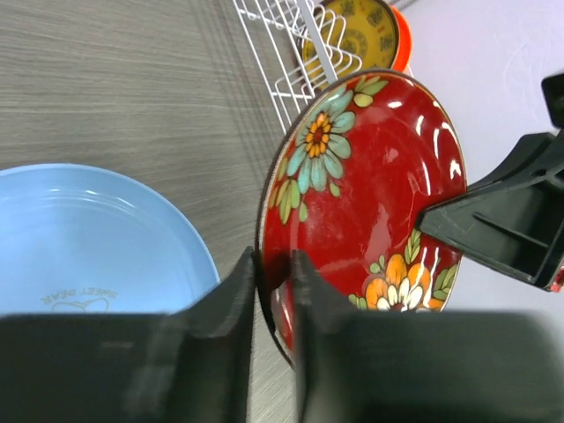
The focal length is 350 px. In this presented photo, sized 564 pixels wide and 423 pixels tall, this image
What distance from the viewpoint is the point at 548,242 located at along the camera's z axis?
0.671 ft

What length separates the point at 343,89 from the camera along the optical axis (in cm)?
14.8

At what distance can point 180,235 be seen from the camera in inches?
10.66

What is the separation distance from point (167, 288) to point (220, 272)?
0.198 ft

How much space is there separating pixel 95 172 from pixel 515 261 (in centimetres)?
27.8

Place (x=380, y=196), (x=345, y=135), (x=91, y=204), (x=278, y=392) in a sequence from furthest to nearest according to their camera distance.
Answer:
1. (x=278, y=392)
2. (x=91, y=204)
3. (x=380, y=196)
4. (x=345, y=135)

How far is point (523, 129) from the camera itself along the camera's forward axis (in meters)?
0.612

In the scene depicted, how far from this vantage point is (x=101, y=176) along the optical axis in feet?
0.770

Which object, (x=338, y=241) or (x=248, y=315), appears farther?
(x=338, y=241)

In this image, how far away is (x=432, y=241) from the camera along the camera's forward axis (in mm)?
213

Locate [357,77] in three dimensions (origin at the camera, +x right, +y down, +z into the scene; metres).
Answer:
(0.032, -0.059, 0.149)

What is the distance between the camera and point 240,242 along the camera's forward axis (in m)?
0.346

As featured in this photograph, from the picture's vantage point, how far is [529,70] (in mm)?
590

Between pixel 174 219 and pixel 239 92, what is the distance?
208 millimetres

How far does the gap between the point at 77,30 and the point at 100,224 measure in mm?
165

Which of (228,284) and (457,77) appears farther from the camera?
(457,77)

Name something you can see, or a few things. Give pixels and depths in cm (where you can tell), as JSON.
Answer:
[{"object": "yellow patterned plate", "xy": [357, 31], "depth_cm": 49.6}, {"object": "dark red floral plate", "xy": [369, 185], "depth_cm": 18.2}, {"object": "orange plate", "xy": [404, 43], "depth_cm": 51.2}, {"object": "light blue plate", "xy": [88, 239], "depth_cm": 23.4}, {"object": "white wire dish rack", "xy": [282, 52]}]

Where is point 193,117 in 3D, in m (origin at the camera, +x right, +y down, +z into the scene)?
(-0.090, -0.096, 0.346)
